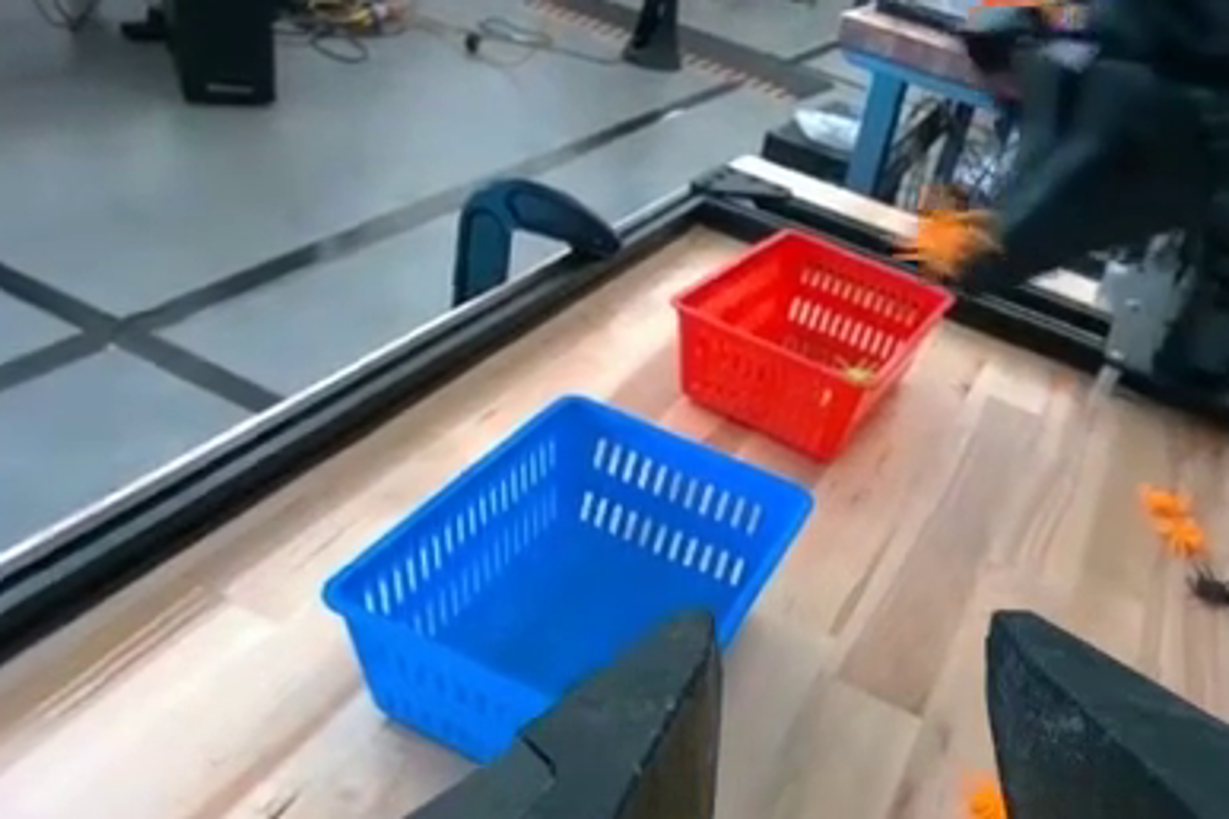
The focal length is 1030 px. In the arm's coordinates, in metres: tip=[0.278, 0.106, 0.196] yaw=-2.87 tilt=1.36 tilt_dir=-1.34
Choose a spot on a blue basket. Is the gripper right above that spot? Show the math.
Blue basket: at (608, 528)
Spot straight below the gripper: below the picture
Gap right in the picture ≈ -0.043 m
Gap up in the picture ≈ 0.279 m
Picture right, in the arm's axes = (cos(yaw), sin(yaw)) = (cos(-2.87), sin(-2.87)) = (-0.963, -0.268)
Picture up, in the arm's axes = (-sin(yaw), cos(yaw)) = (0.268, -0.963)
Move = gap right · picture right + gap up · picture up = -0.043 · (-0.963, -0.268) + 0.279 · (0.268, -0.963) = (0.116, -0.257) m
Target = tip + move = (0.278, 0.106) + (0.116, -0.257) = (0.394, -0.151) m
Distance to move = √(0.116² + (-0.257)²) = 0.282 m
Lined up (within 0.02 m)? 0.282 ≥ 0.02, so no
